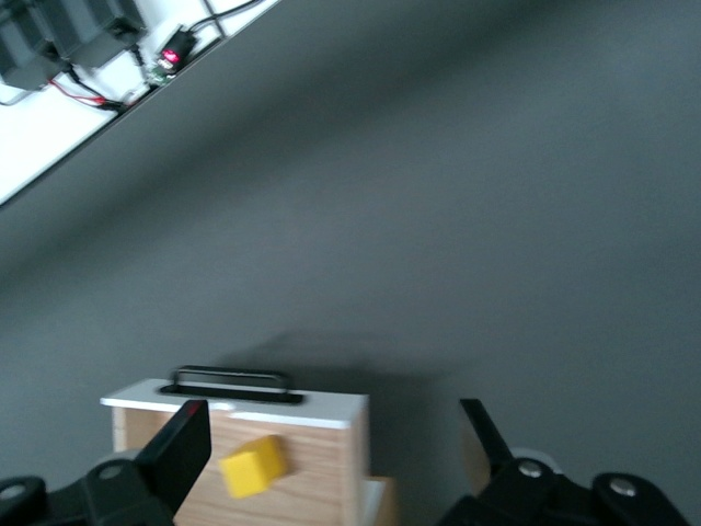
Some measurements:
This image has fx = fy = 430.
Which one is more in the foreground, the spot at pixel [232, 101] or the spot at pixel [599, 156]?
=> The spot at pixel [599, 156].
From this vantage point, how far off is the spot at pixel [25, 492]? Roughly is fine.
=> 10 centimeters.
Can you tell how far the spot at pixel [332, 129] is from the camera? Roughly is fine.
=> 56 centimeters.
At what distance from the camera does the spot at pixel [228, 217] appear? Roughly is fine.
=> 61 centimeters.
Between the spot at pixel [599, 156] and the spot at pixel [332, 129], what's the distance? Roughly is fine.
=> 33 centimeters.
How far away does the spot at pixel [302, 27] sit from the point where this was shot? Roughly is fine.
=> 55 centimeters.
